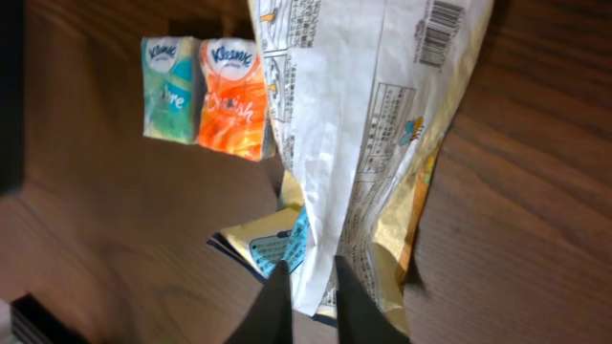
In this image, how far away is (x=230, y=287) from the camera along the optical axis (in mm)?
273

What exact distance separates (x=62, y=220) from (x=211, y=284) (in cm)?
22.7

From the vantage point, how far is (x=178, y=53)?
0.21 meters

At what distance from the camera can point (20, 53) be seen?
1.089 feet

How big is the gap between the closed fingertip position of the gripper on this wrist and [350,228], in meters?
0.07

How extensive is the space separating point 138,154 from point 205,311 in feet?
0.53

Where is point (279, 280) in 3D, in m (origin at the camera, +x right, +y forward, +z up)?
(-0.006, 0.078, -0.028)

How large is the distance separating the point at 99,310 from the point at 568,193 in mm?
468

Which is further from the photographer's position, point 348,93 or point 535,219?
point 535,219

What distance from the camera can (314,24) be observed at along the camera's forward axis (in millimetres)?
131

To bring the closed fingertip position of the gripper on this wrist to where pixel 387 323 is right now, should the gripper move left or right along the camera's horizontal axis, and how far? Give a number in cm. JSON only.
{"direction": "right", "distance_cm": 1.7}

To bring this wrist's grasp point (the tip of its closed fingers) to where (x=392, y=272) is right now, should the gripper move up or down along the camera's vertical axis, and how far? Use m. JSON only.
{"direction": "down", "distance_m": 0.027}

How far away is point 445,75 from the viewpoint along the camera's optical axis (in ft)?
0.45

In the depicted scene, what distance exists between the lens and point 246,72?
0.19 m

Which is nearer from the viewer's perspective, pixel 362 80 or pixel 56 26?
pixel 362 80

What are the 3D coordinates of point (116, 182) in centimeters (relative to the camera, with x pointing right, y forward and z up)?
(-18.8, 31.0, -1.1)

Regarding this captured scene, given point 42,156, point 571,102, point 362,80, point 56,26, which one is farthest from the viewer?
point 42,156

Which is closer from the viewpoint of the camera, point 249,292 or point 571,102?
point 571,102

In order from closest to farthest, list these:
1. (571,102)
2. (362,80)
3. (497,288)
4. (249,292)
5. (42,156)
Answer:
(362,80), (571,102), (497,288), (249,292), (42,156)

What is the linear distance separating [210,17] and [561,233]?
0.26 metres

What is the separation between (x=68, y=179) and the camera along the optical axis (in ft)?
1.13

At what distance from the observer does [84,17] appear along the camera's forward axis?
0.28 metres

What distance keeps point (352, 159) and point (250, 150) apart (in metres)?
0.09

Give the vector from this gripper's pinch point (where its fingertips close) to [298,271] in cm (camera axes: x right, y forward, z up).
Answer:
(-0.2, 7.3, -2.0)

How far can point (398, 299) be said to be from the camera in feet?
0.61

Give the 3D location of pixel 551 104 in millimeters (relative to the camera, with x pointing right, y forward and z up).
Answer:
(124, 154, 33)

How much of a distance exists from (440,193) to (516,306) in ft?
0.26
